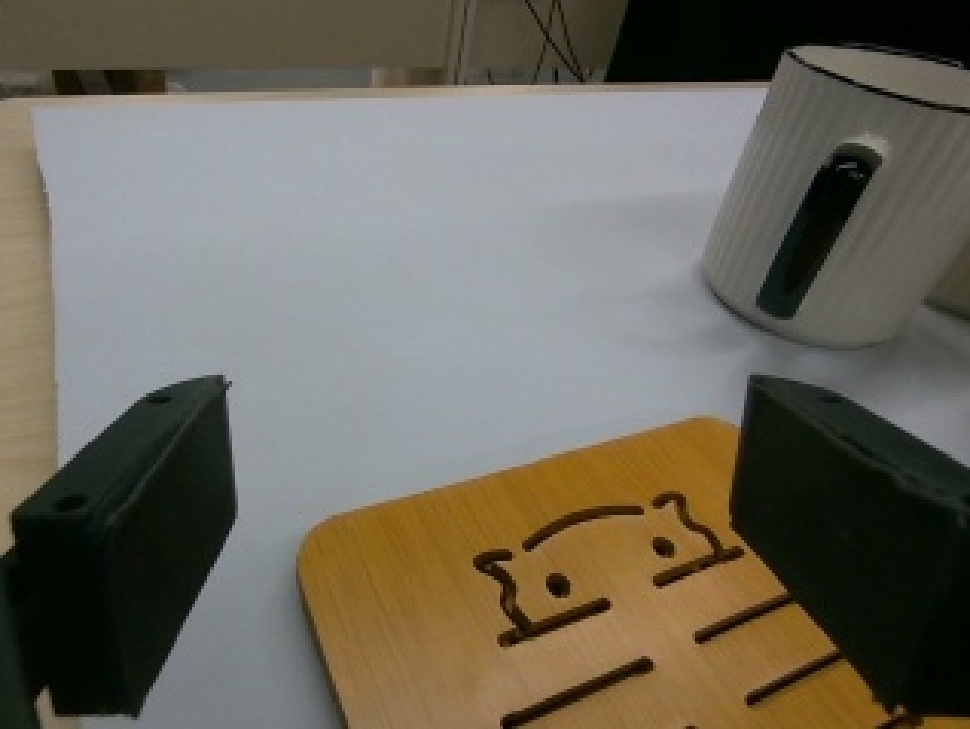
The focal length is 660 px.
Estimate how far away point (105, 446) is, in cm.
7.8
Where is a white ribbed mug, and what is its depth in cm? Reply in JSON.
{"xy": [895, 132], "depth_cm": 21.0}
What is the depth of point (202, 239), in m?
0.28
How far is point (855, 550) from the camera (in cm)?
7.7
